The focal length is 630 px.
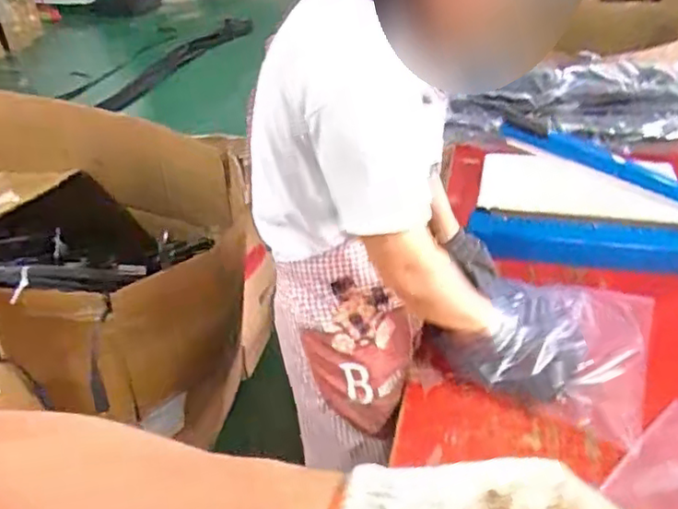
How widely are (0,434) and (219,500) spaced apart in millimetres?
125

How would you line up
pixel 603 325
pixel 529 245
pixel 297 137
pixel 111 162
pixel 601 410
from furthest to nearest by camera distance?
pixel 111 162, pixel 529 245, pixel 603 325, pixel 601 410, pixel 297 137

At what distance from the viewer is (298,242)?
894mm

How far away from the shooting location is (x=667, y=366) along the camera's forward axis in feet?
3.223

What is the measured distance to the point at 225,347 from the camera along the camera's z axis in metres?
1.178

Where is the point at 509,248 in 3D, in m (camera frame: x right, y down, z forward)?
(0.339, -0.012, 1.241)

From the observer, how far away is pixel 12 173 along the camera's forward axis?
1.698m

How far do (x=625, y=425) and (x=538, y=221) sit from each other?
473 millimetres

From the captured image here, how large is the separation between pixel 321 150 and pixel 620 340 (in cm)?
60.8

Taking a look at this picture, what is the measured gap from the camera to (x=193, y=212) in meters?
1.656

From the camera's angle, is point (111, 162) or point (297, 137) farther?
point (111, 162)

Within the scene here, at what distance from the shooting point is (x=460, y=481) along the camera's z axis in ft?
0.904

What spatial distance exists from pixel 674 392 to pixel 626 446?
152 mm

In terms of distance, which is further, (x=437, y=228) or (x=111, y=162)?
(x=111, y=162)

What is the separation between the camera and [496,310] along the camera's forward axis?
3.035 feet

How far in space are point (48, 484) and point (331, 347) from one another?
2.022 ft

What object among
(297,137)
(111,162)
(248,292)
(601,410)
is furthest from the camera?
(248,292)

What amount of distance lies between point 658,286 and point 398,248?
2.113 feet

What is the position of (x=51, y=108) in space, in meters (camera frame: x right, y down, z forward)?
(-0.695, -0.353, 1.571)

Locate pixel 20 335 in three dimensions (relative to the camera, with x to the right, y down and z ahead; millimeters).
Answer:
(-525, 133, 1076)

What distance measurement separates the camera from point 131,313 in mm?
1097

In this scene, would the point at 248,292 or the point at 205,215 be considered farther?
the point at 248,292

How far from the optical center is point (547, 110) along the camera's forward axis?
1584mm
